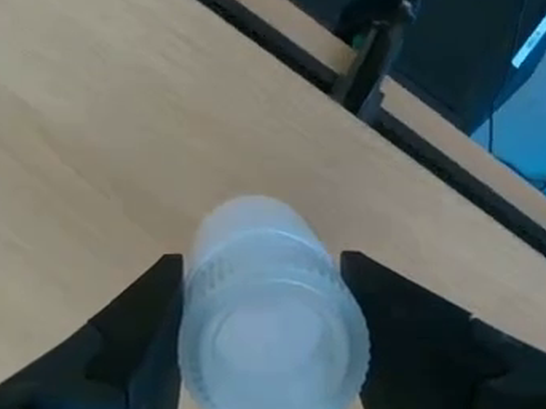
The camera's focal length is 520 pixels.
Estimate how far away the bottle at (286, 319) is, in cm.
8.3
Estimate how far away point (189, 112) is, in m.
0.141
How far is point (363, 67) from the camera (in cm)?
25.5
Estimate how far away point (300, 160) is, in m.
0.143
